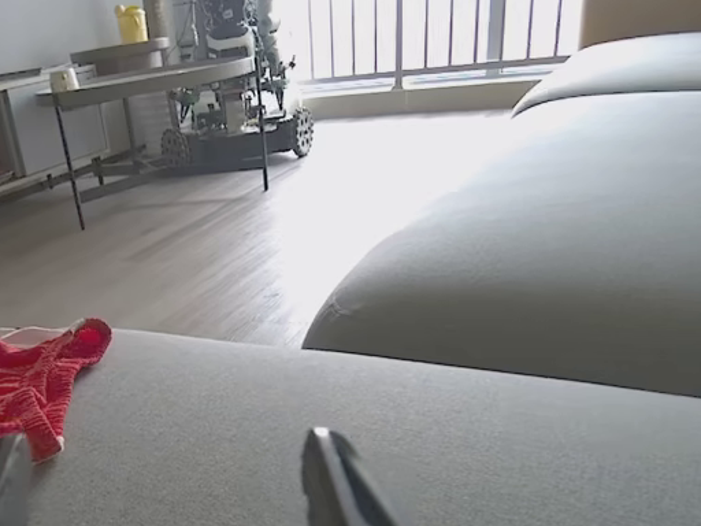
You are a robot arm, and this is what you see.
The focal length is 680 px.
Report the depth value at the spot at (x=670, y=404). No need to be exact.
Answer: 41 cm.
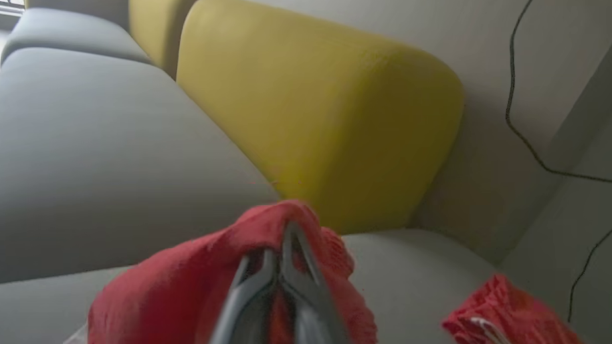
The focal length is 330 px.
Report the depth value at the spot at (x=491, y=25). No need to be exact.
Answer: 70 cm.
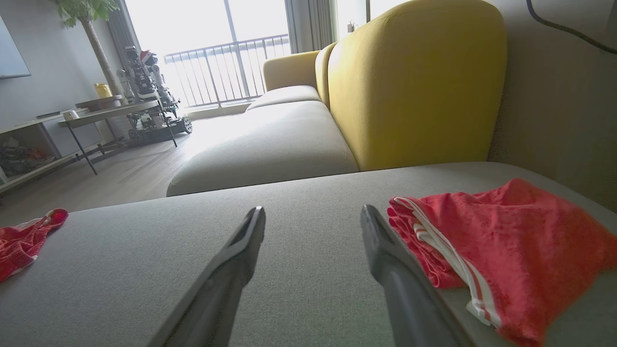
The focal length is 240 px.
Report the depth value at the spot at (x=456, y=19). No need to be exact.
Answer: 45 cm.
